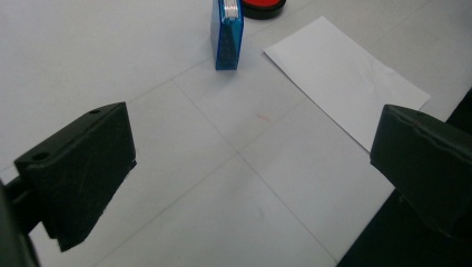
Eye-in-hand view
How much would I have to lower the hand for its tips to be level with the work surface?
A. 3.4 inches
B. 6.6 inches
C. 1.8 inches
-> A. 3.4 inches
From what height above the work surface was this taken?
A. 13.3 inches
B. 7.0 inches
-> B. 7.0 inches
